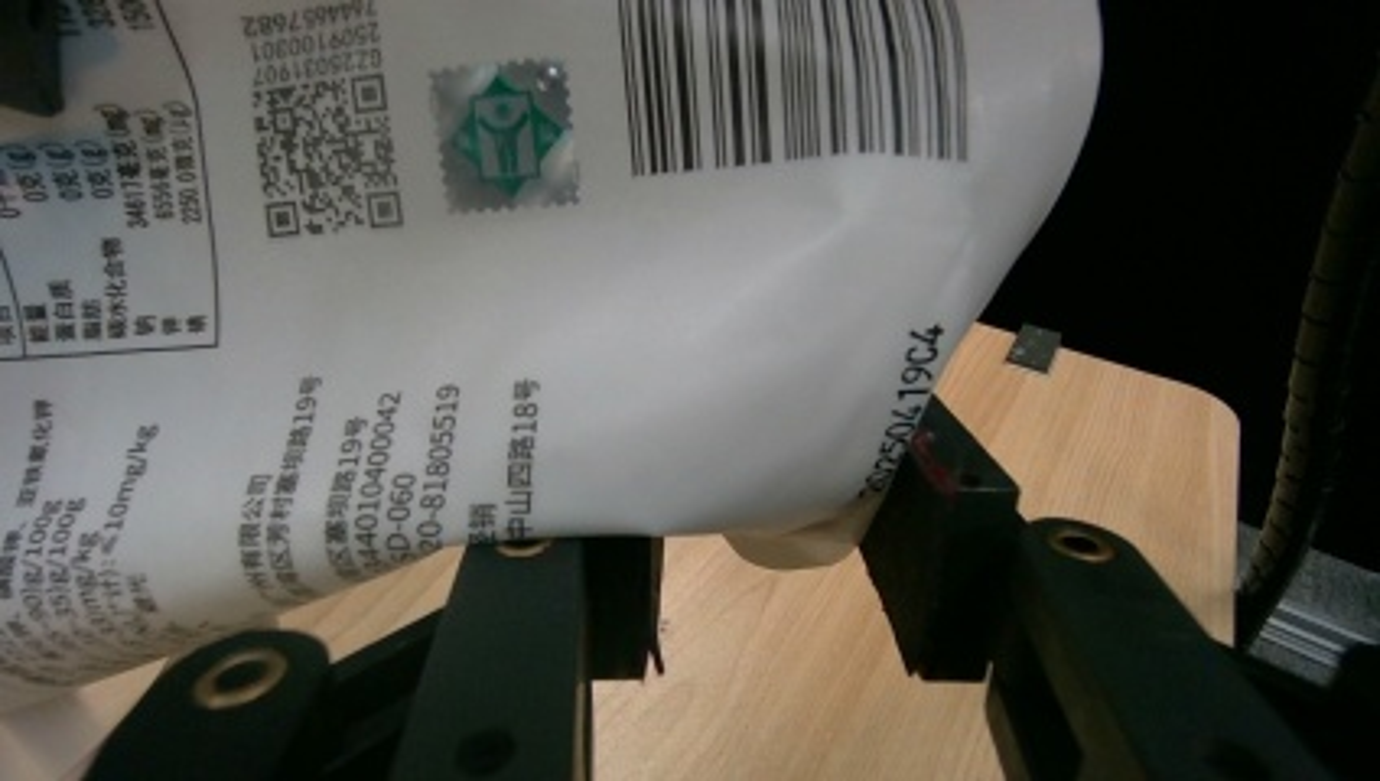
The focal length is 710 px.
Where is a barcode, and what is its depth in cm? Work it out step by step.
Pixel: (763, 79)
Endpoints: (626, 87), (965, 87)
Size in the image = 965 - 626 = 339 px
Actual size: about 3.1 cm
Distance from the camera = focal length * actual size / size in the image = 710 * 3.1 / 339 = 6.5 cm
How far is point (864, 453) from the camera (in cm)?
7.3
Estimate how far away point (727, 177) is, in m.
0.066
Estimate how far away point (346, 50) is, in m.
0.066
